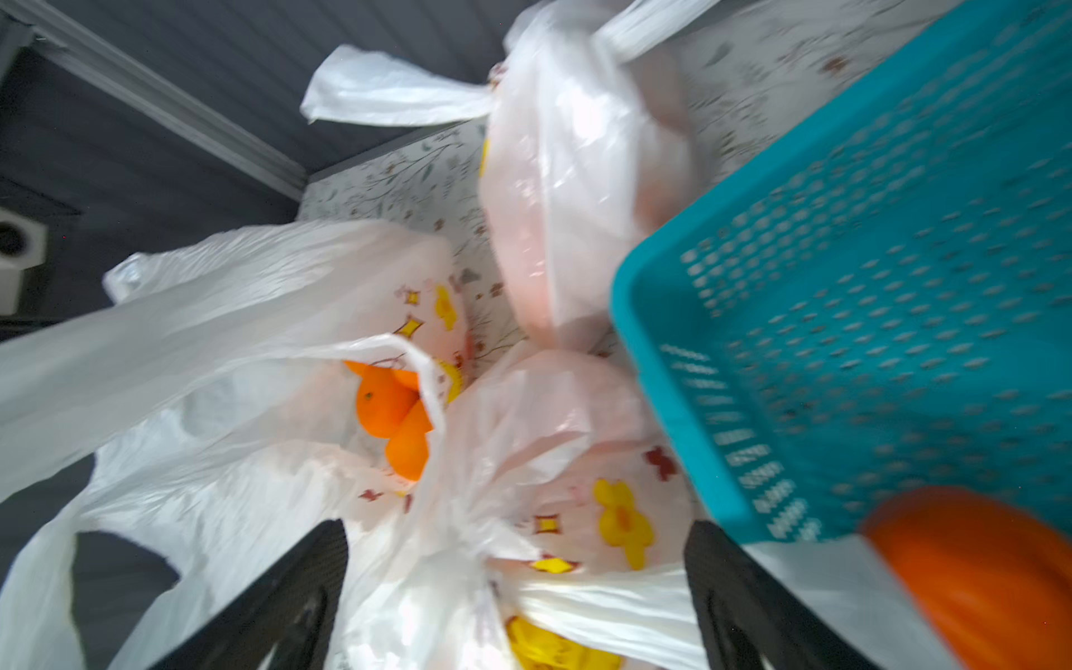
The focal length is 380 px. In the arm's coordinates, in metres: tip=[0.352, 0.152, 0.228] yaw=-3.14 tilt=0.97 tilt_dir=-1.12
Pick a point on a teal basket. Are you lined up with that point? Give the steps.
Teal basket: pixel (843, 319)
Where the gripper would land if it went straight down: (654, 515)
Error right in the picture ≈ 0.115 m
Error up in the picture ≈ 0.109 m
Picture right, in the arm's axes = (cos(yaw), sin(yaw)) = (cos(-3.14), sin(-3.14)) = (-1.000, -0.002)
Picture up, in the arm's axes = (-sin(yaw), cos(yaw)) = (0.002, -1.000)
Move = error right × picture right + error up × picture up = 0.115 × (-1.000, -0.002) + 0.109 × (0.002, -1.000) = (-0.115, -0.109) m
Goal = tip + move = (0.352, 0.152) + (-0.115, -0.109) = (0.237, 0.043) m
Distance to move = √((-0.115)² + (-0.109)²) = 0.158 m
Lined up (within 0.02 m)? 0.158 ≥ 0.02, so no
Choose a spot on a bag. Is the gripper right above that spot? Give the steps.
Bag: pixel (589, 168)
Where the gripper would land if it went straight down: (654, 515)
Error right in the picture ≈ -0.003 m
Error up in the picture ≈ 0.176 m
Picture right, in the arm's axes = (cos(yaw), sin(yaw)) = (cos(-3.14), sin(-3.14)) = (-1.000, -0.002)
Picture up, in the arm's axes = (-sin(yaw), cos(yaw)) = (0.002, -1.000)
Move = error right × picture right + error up × picture up = -0.003 × (-1.000, -0.002) + 0.176 × (0.002, -1.000) = (0.003, -0.176) m
Goal = tip + move = (0.352, 0.152) + (0.003, -0.176) = (0.355, -0.024) m
Distance to move = √(0.003² + (-0.176)²) = 0.176 m
Lined up (within 0.02 m)? 0.176 ≥ 0.02, so no
